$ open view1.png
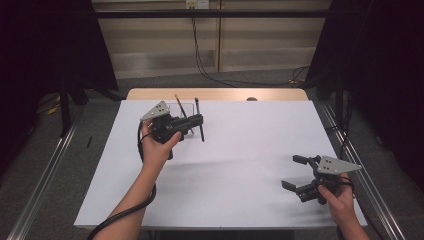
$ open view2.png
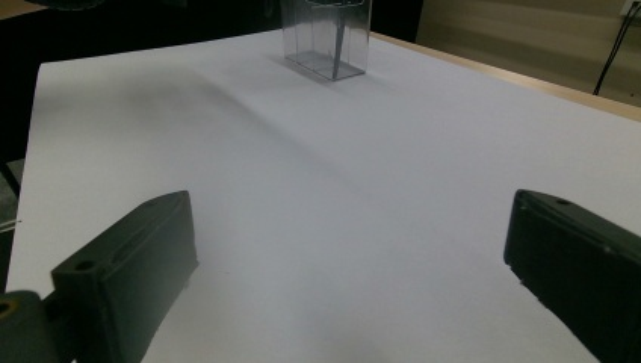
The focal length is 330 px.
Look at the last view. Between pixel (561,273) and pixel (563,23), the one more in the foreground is pixel (561,273).
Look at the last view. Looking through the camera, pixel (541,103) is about 13.8 in away.
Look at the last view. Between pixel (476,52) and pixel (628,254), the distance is 66.4 in.
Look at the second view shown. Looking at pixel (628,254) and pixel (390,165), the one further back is pixel (390,165).
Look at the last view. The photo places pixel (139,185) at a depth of 9.8 in.
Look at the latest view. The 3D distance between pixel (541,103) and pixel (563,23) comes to 46.5 in.
